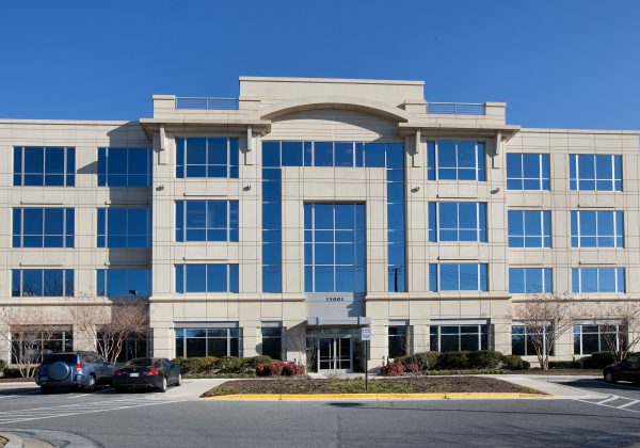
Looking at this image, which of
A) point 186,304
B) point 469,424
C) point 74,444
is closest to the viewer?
point 74,444

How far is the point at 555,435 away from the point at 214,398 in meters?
11.6

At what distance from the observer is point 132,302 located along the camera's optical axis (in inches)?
1519

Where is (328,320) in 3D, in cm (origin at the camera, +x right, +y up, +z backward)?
(41, -495, -3772)

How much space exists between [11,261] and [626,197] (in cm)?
3406

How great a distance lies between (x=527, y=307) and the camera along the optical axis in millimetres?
38219

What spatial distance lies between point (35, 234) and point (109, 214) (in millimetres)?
4021

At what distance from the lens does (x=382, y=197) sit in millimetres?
39000

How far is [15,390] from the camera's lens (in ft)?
94.4

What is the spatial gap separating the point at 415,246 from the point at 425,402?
17975 millimetres

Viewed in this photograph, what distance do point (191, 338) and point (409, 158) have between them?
1483 centimetres

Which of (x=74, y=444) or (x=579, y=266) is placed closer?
(x=74, y=444)

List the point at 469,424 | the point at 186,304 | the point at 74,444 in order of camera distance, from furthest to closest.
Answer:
the point at 186,304 > the point at 469,424 > the point at 74,444

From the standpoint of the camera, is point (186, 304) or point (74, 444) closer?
point (74, 444)

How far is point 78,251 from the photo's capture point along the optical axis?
39438mm

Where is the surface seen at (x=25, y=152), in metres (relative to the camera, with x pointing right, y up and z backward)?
(-15.89, 3.88, -39.59)

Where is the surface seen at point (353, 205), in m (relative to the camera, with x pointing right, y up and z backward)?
(1.80, 1.00, -39.28)

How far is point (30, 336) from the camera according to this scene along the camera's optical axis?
37844mm

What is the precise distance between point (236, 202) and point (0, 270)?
42.8 ft

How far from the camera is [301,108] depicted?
38.9 m

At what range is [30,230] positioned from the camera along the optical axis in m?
39.5

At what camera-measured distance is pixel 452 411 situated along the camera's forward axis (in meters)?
19.0
